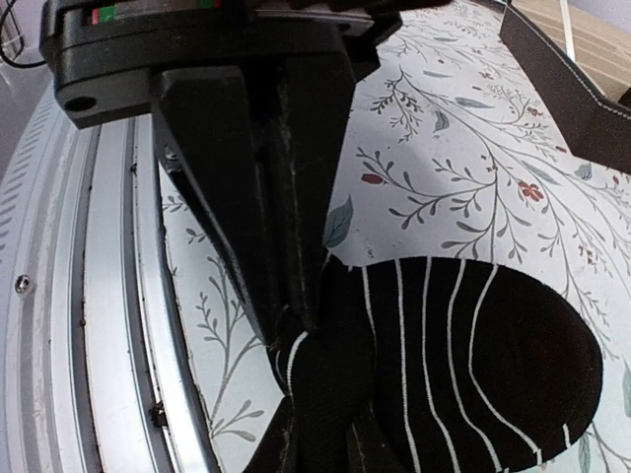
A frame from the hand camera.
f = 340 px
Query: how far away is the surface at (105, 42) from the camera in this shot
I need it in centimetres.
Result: 5.2 cm
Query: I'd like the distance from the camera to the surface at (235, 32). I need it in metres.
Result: 0.064 m
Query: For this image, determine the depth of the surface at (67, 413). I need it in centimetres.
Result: 8.9 cm
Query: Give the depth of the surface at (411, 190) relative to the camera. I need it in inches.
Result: 6.2 in
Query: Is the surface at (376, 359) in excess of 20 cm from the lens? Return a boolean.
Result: false
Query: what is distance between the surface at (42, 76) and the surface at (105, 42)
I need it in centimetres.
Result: 40.0 cm
